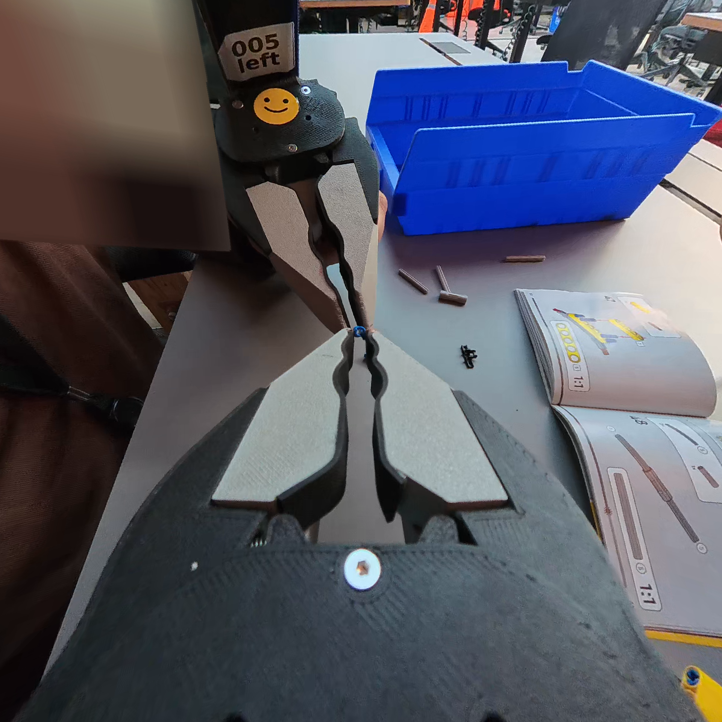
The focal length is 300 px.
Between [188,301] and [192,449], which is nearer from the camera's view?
[192,449]

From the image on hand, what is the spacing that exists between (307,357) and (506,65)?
0.495m

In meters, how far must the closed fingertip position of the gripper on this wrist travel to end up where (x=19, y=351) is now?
0.227

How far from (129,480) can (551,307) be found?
0.327 m

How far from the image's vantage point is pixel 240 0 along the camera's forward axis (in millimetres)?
131

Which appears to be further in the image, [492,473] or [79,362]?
[79,362]

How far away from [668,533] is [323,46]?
1603mm

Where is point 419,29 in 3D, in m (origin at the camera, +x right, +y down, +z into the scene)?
(0.836, -4.770, 4.359)

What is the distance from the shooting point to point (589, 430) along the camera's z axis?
18.3 cm

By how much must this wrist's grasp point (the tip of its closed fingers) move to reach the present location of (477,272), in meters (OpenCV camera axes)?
(0.116, -0.073, 0.146)

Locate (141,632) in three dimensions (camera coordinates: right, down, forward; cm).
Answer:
(-3.1, 3.8, 4.3)

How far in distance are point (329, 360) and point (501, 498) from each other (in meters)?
0.068

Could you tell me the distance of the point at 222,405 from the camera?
0.699 feet

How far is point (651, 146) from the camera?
28.0cm

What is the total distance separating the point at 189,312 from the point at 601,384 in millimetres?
327

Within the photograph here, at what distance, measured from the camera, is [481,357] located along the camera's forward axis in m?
0.236

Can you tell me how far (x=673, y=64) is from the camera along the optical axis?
310.8 cm

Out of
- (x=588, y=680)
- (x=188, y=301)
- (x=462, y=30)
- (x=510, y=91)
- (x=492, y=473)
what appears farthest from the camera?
(x=462, y=30)

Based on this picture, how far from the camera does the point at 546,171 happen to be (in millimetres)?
289

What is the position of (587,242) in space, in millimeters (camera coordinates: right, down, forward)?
(244, -128, 327)

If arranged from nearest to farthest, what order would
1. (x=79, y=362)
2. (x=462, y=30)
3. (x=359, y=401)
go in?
(x=359, y=401) → (x=79, y=362) → (x=462, y=30)

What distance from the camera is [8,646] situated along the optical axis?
0.186m

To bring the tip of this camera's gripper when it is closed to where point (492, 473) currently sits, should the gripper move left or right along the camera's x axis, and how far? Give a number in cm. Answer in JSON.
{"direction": "right", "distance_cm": 3.1}

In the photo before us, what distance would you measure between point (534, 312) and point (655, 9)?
142.9 centimetres

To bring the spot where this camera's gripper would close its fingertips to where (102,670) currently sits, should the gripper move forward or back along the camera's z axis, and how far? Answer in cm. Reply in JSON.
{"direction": "back", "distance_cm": 11.3}

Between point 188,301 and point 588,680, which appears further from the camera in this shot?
point 188,301

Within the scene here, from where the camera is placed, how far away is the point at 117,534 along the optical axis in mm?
166
